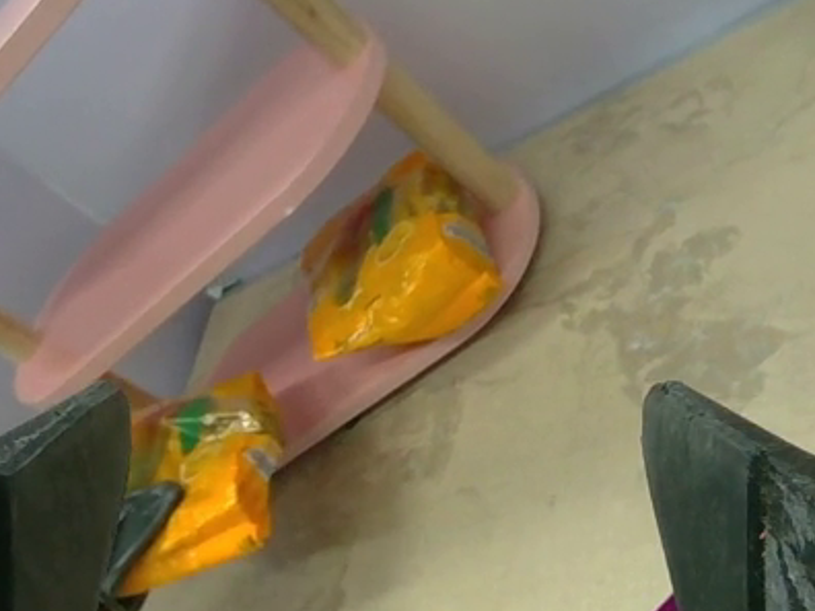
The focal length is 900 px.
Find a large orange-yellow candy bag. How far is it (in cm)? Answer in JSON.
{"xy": [400, 266], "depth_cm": 58.6}
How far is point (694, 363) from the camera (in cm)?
50.4
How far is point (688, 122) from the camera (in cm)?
61.3
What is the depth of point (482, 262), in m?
0.591
